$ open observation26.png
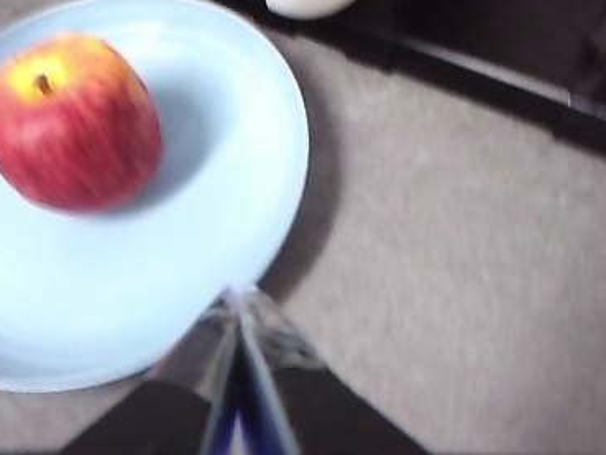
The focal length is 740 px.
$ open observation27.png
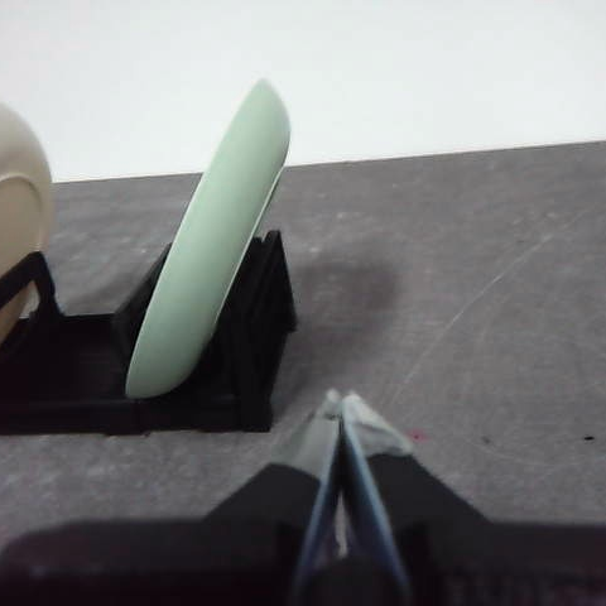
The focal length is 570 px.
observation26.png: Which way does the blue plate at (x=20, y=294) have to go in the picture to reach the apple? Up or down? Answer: Up
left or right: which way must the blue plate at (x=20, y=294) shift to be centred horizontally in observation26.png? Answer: Right
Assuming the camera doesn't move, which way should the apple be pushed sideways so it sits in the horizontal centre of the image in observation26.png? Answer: Right
